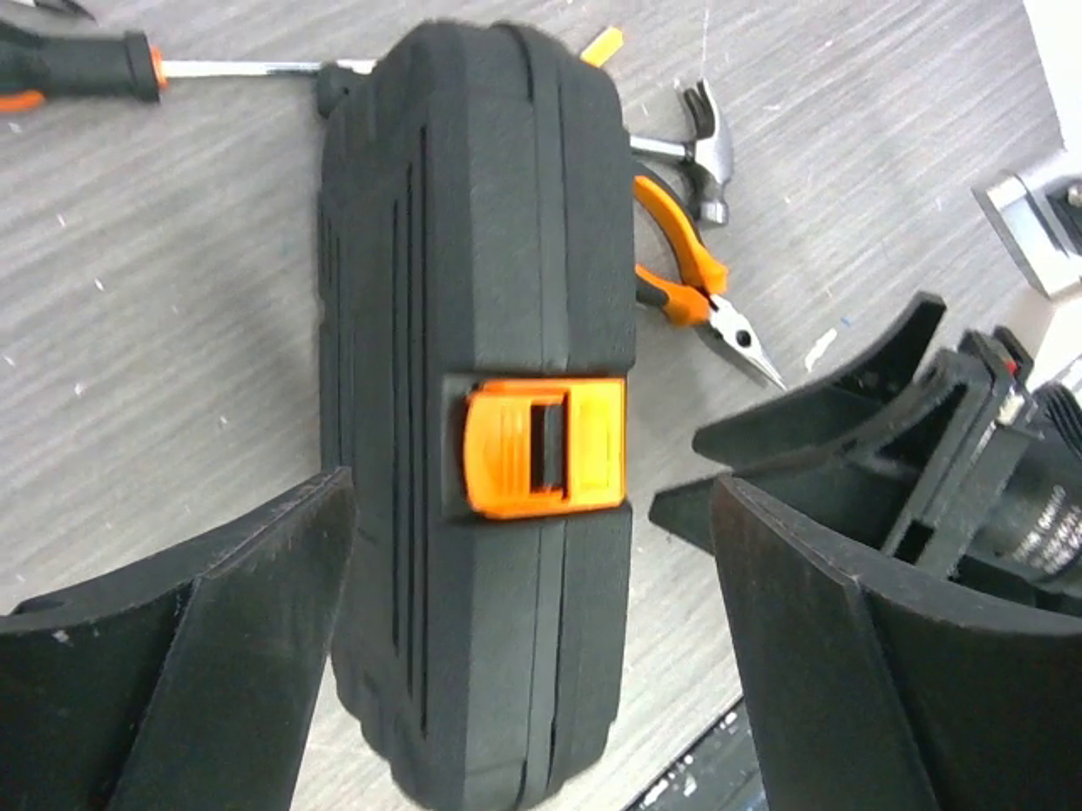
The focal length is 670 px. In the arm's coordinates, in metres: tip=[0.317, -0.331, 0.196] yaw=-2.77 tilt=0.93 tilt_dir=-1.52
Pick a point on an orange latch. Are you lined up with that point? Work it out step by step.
Orange latch: at (546, 440)
Spot straight below the gripper: (487, 469)
Gap right in the picture: about 0.018 m
Gap up in the picture: about 0.007 m
Picture right, in the arm's axes = (cos(yaw), sin(yaw)) = (cos(-2.77), sin(-2.77)) = (-0.932, -0.363)
Picture up, in the arm's axes = (-sin(yaw), cos(yaw)) = (0.363, -0.932)
Move = gap right * picture right + gap up * picture up = 0.018 * (-0.932, -0.363) + 0.007 * (0.363, -0.932) = (-0.014, -0.013) m
Target = tip + move = (0.317, -0.331) + (-0.014, -0.013) = (0.303, -0.344) m
Length of the move = sqrt((-0.014)^2 + (-0.013)^2) = 0.019 m
Lined up (within 0.02 m)? 0.019 < 0.02, so yes
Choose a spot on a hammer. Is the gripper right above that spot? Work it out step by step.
Hammer: at (704, 156)
Spot straight below the gripper: (487, 469)
Gap right in the picture: about 0.159 m
Gap up in the picture: about 0.146 m
Picture right, in the arm's axes = (cos(yaw), sin(yaw)) = (cos(-2.77), sin(-2.77)) = (-0.932, -0.363)
Picture up, in the arm's axes = (-sin(yaw), cos(yaw)) = (0.363, -0.932)
Move = gap right * picture right + gap up * picture up = 0.159 * (-0.932, -0.363) + 0.146 * (0.363, -0.932) = (-0.095, -0.194) m
Target = tip + move = (0.317, -0.331) + (-0.095, -0.194) = (0.222, -0.525) m
Length of the move = sqrt((-0.095)^2 + (-0.194)^2) = 0.216 m
Lined up (within 0.02 m)? 0.216 >= 0.02, so no
